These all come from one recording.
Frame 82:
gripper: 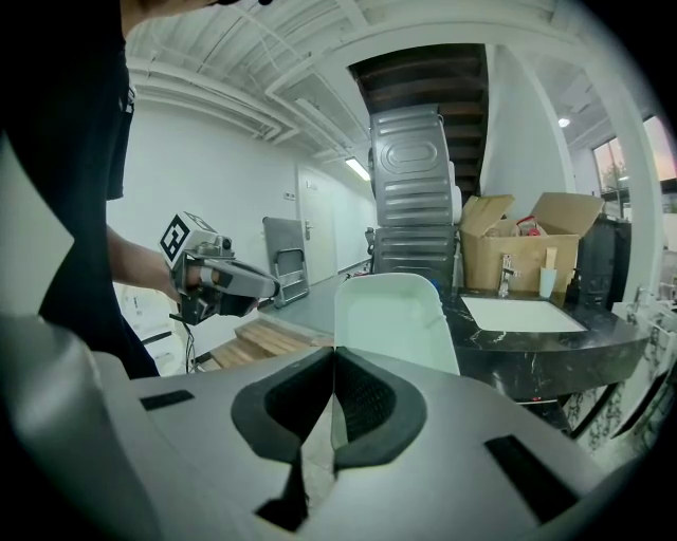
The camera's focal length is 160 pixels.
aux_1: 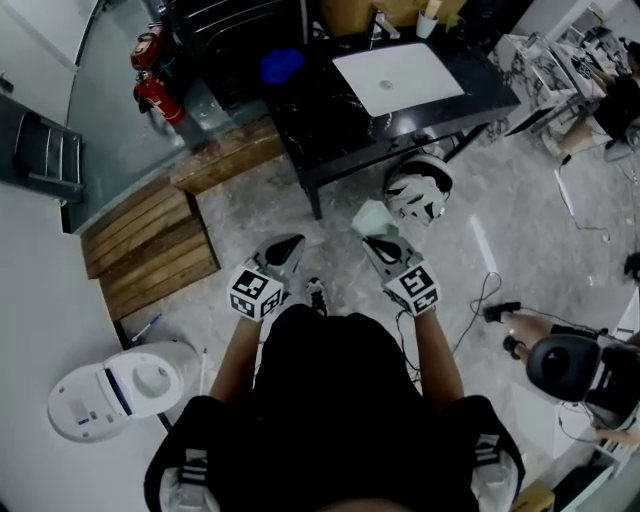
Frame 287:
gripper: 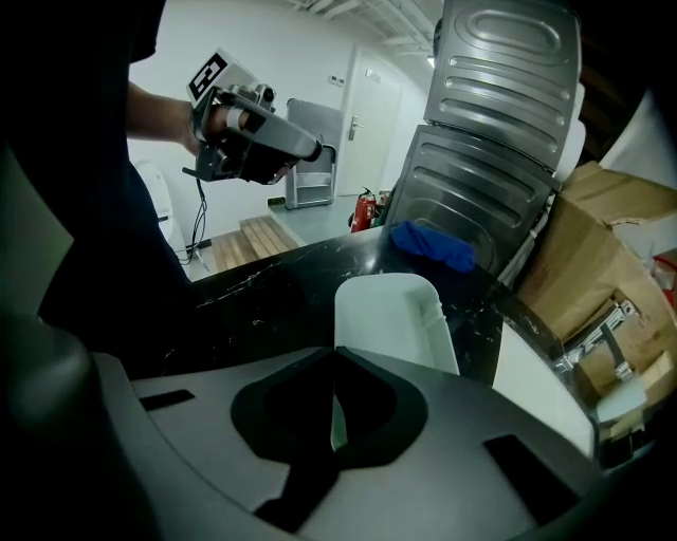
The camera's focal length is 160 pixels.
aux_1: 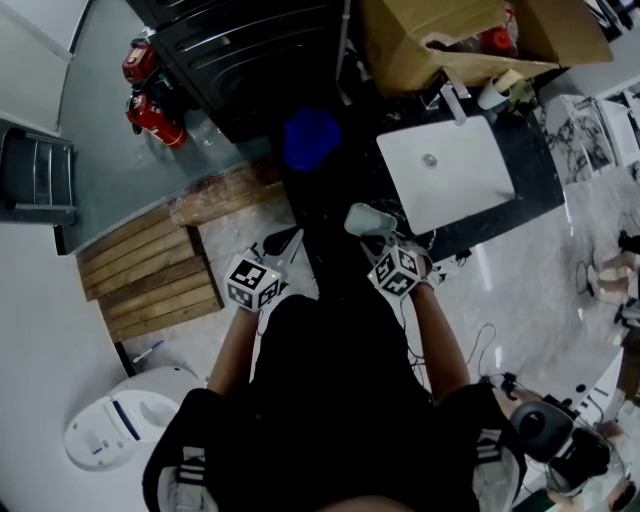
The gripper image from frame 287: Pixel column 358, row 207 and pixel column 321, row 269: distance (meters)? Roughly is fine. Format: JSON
{"estimate_m": 1.0}
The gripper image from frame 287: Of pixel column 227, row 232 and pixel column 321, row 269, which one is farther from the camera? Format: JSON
{"estimate": "pixel column 227, row 232"}
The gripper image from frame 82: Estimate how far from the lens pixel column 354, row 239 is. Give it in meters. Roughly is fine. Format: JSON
{"estimate_m": 4.3}
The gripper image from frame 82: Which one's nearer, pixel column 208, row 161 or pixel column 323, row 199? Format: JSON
{"estimate": "pixel column 208, row 161"}
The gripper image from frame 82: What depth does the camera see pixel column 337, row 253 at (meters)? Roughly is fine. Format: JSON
{"estimate_m": 3.6}
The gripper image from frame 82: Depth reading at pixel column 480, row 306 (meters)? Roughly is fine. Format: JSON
{"estimate_m": 0.4}
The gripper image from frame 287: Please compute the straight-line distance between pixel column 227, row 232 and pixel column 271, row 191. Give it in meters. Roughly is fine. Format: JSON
{"estimate_m": 0.7}
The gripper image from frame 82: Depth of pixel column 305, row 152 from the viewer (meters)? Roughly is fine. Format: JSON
{"estimate_m": 2.4}
